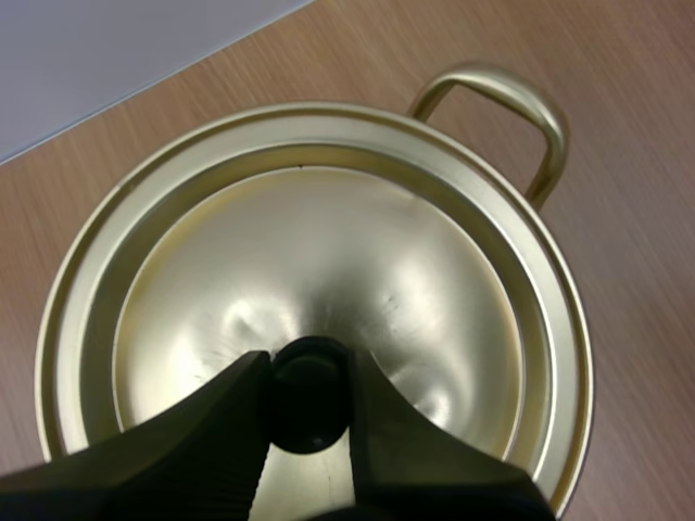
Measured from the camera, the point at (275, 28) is 230 mm away.
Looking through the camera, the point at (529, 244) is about 136 mm away.
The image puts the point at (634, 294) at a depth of 201 mm.
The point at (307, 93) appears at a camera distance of 225 mm.
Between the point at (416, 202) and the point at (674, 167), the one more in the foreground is the point at (416, 202).
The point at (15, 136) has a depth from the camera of 232 mm.
